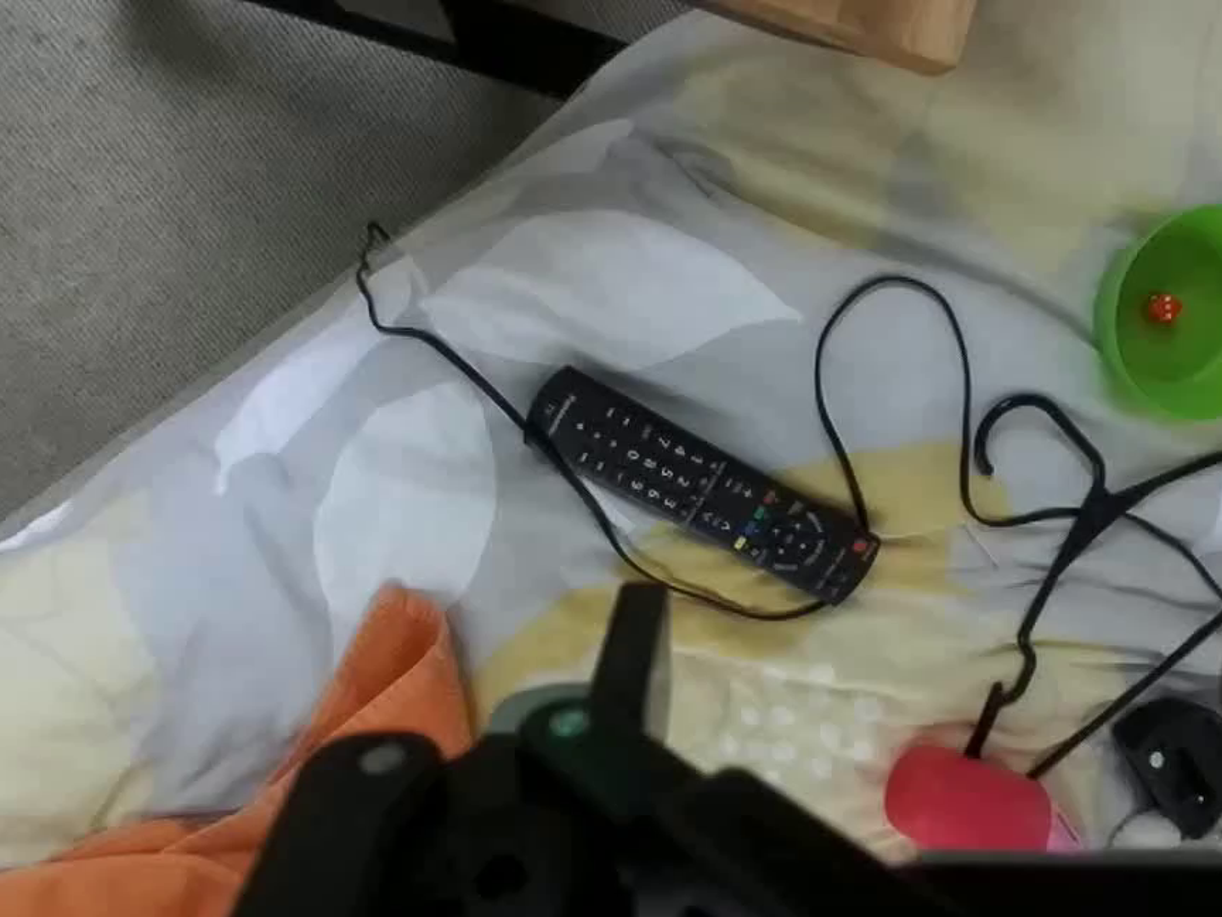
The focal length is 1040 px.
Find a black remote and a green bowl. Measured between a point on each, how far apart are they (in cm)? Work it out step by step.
Black remote: pixel (706, 488), depth ≈ 57.6 cm
Green bowl: pixel (1204, 310), depth ≈ 61.7 cm
Offset in the image plane ≈ 31.3 cm
Depth offset = 61.7 - 57.6 = 4.1 cm
Straight-line distance = √(offset in the image plane² + depth offset²) = √(31.3² + 4.1²) = 31.6 cm
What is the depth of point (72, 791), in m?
0.565
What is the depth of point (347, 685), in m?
0.570
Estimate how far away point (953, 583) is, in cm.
64.8
